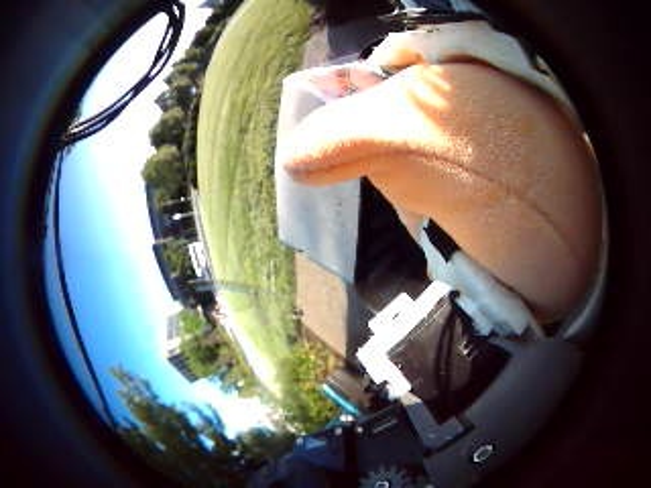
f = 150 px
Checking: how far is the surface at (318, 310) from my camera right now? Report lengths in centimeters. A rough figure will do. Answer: 160
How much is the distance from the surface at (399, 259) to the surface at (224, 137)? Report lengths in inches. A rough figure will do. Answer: 146
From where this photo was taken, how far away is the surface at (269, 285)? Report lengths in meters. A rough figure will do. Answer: 2.34
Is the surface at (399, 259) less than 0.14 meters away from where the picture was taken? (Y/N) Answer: N
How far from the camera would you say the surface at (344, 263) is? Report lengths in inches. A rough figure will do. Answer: 16
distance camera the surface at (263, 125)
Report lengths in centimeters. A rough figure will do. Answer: 140
